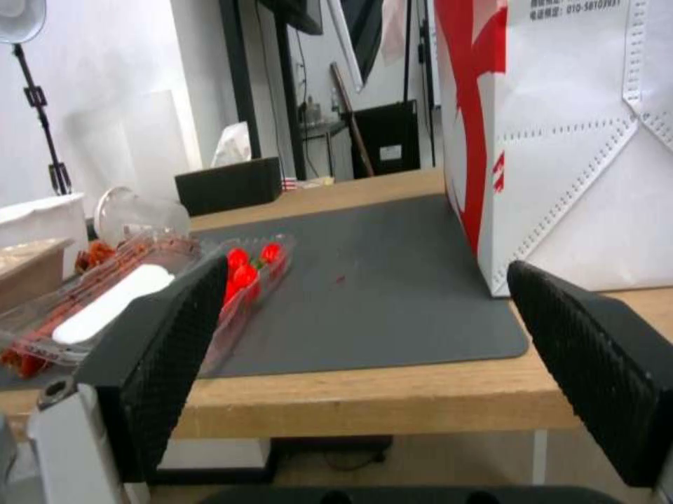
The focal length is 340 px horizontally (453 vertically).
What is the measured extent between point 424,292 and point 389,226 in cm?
18.9

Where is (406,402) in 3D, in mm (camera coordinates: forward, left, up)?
(202, -40, -67)

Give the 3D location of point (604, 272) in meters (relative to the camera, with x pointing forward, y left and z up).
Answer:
(0.247, -0.194, -0.011)

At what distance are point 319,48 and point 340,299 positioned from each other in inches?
104.14

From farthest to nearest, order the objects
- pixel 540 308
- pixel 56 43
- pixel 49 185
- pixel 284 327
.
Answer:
pixel 49 185 > pixel 56 43 > pixel 284 327 > pixel 540 308

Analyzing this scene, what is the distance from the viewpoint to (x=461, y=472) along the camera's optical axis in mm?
1077

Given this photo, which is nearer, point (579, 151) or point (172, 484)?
point (579, 151)

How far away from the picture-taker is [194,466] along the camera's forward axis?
119.8cm

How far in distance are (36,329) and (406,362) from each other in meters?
0.326

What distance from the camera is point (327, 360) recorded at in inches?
9.75

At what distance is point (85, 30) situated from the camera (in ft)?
2.811

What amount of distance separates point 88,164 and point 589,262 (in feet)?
3.757

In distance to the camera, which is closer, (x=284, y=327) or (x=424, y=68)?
(x=284, y=327)

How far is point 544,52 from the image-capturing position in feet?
0.737

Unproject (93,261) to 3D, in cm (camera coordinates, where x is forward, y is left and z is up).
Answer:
(51.5, 37.5, -1.0)

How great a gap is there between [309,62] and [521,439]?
239.0 centimetres

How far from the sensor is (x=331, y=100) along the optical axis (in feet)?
8.955

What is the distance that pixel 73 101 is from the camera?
91.0 cm

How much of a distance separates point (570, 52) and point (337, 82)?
258.2 cm

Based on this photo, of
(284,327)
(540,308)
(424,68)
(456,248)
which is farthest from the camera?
(424,68)

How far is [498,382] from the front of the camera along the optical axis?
0.198 meters

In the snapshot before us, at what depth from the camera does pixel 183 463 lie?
3.951 feet

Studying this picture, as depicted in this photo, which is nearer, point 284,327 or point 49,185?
point 284,327
